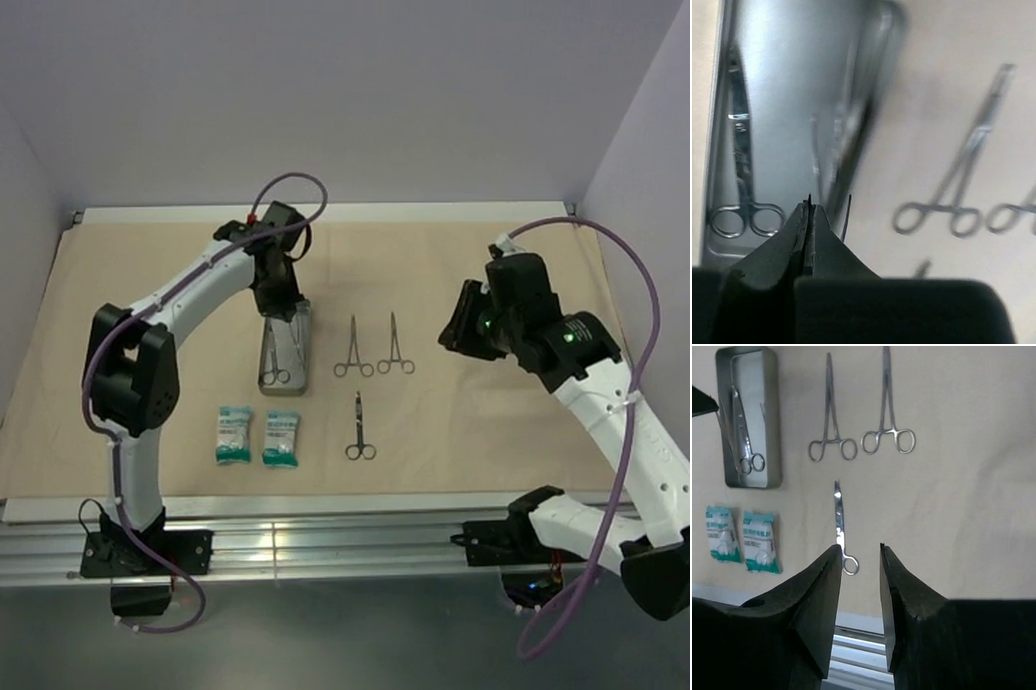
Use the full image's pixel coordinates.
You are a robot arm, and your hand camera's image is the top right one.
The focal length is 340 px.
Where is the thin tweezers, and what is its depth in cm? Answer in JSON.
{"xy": [847, 219], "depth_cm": 25.7}
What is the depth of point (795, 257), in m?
0.087
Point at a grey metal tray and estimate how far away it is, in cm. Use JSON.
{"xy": [782, 64], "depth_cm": 19.3}
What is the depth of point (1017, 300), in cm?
34.0
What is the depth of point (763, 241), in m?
0.257
